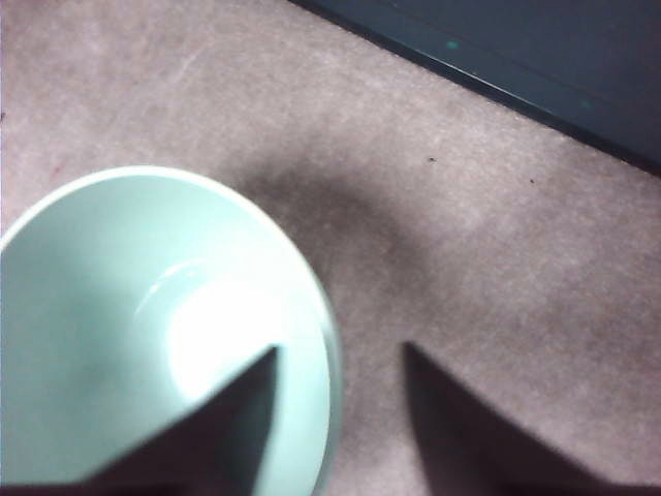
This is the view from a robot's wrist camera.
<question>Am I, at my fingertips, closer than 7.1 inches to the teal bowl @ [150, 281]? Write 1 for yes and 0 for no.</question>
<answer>1</answer>
